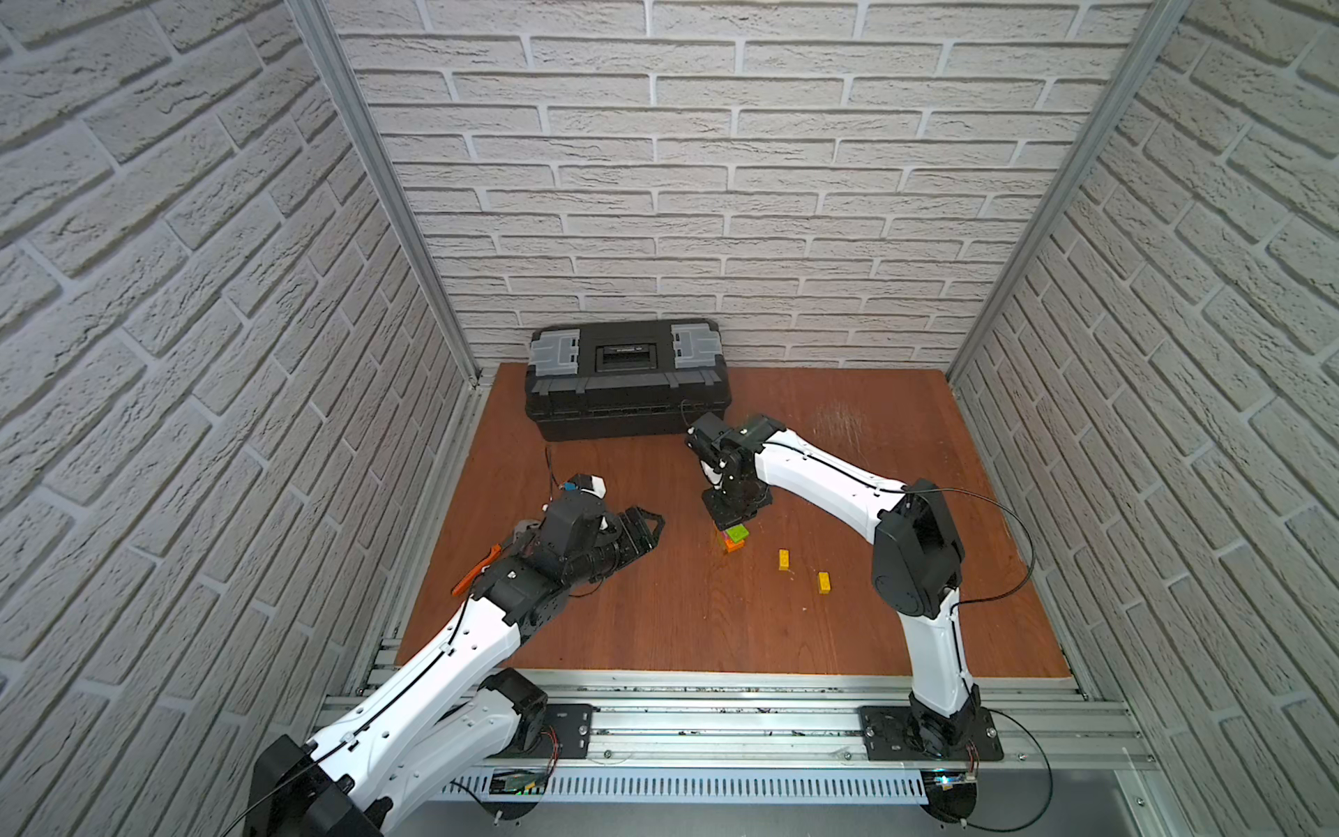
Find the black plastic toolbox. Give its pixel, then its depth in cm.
(665, 377), 98.6 cm
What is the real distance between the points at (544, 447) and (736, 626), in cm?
54.7
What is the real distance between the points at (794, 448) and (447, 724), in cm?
51.5
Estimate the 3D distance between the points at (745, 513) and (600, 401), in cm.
37.8
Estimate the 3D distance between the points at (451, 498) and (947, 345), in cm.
115.9
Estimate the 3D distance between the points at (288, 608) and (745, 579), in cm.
69.1
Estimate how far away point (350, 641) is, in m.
0.834
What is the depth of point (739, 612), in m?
0.879
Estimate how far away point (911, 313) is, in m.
1.138
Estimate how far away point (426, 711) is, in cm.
45.1
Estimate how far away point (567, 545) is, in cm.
57.8
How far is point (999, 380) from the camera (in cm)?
109.8
